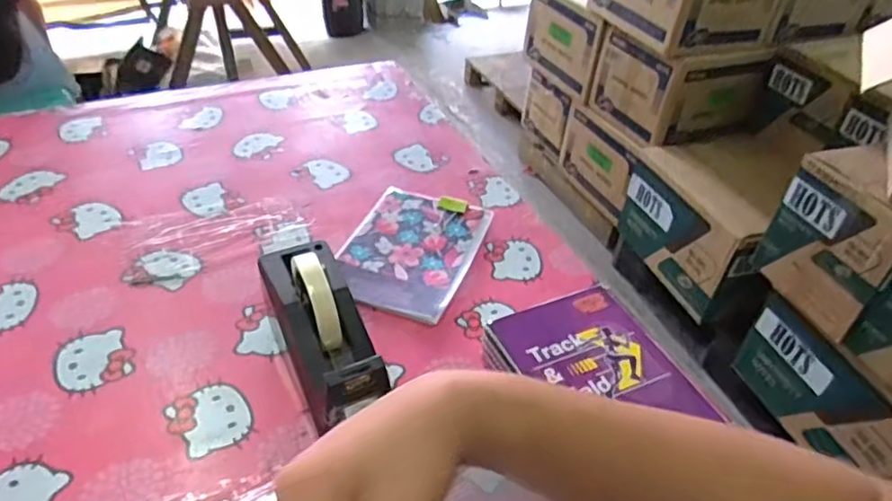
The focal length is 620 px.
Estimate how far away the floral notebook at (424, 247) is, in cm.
81.3
